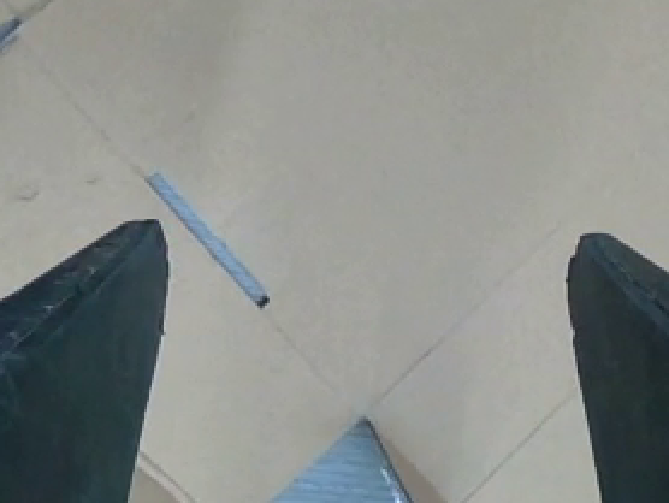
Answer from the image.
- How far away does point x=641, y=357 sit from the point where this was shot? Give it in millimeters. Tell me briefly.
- Point x=641, y=357 lies at roughly 110 millimeters from the camera.
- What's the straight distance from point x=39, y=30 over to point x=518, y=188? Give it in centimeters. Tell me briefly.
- The segment joining point x=39, y=30 and point x=518, y=188 has a length of 17.6 centimeters.
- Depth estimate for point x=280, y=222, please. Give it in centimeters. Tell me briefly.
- Relative to the camera, point x=280, y=222 sits at a depth of 31.9 centimeters.
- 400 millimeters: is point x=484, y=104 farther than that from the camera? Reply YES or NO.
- NO.
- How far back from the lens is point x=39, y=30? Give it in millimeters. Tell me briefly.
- Point x=39, y=30 appears at a camera distance of 275 millimeters.
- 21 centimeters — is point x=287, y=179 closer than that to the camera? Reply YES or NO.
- NO.
